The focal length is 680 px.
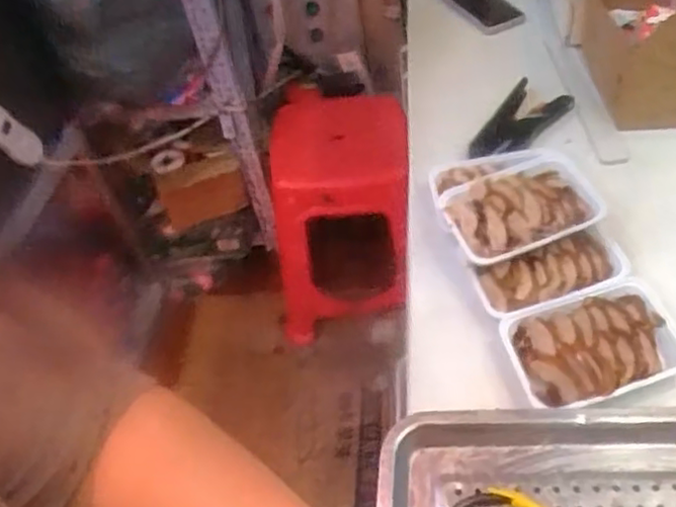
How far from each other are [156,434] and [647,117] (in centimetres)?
72.9

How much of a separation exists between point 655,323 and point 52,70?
115.1cm

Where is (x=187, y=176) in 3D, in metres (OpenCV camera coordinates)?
(-0.326, -0.178, 1.594)

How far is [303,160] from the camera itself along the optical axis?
1574 millimetres

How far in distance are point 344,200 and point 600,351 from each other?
0.76 m

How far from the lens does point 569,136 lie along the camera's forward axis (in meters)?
0.86

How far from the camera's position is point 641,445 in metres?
0.56

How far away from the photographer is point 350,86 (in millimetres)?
1654

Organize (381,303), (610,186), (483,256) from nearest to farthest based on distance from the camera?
1. (483,256)
2. (610,186)
3. (381,303)

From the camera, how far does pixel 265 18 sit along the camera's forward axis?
167.5 cm

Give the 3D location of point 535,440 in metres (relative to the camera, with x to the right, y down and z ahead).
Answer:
(0.170, 0.158, 0.574)

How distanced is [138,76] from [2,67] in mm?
235

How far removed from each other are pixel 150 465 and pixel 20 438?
57 mm

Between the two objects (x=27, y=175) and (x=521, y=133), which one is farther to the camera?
(x=27, y=175)

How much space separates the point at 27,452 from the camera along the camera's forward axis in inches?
11.69

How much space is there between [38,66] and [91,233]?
42.4 centimetres

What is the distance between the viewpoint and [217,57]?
135.6cm

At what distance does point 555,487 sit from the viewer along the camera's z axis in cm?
55.3

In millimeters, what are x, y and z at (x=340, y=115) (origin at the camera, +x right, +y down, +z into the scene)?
(12, -321, 1572)

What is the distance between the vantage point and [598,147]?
0.83m

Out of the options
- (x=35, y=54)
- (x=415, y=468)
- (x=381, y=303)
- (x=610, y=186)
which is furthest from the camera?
(x=381, y=303)

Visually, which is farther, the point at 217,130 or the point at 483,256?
the point at 217,130

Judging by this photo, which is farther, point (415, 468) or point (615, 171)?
point (615, 171)
